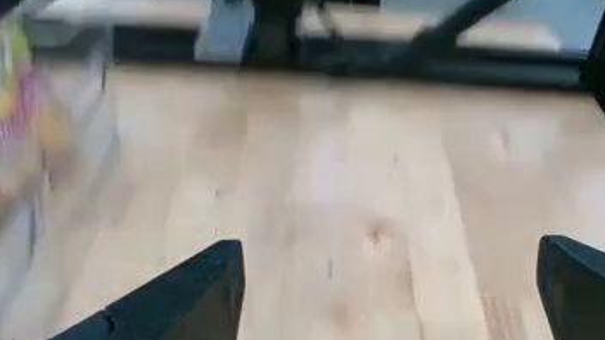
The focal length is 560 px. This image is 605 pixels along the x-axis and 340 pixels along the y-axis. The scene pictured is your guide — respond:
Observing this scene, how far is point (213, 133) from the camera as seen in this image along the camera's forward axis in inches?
20.68

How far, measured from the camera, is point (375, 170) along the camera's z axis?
49.5 centimetres

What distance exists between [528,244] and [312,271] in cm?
17.4

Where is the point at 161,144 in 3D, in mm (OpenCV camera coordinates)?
(-126, -24, 511)

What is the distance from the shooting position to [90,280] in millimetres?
396

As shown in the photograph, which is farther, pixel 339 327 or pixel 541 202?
pixel 541 202

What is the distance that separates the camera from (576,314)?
0.296 ft

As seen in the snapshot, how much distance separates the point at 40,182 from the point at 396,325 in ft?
0.957

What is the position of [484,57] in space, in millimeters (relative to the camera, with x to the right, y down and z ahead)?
(210, -129, 629)

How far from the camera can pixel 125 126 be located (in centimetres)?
52.9

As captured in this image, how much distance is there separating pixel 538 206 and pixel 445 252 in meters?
0.107

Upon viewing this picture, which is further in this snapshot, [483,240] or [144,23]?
[144,23]

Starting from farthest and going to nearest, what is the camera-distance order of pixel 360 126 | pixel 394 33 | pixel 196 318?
pixel 394 33 → pixel 360 126 → pixel 196 318

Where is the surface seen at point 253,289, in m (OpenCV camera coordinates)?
(-0.034, 0.083, 0.394)

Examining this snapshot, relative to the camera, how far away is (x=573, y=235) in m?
0.441

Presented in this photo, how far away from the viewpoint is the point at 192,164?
492 mm

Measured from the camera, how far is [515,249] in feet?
1.405

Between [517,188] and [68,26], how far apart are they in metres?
0.511

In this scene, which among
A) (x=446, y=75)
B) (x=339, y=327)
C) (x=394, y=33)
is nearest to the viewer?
(x=339, y=327)

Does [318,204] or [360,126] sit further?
[360,126]

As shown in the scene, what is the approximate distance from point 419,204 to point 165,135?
23.8cm

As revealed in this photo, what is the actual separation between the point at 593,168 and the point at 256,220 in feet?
1.045

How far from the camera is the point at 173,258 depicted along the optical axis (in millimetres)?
412
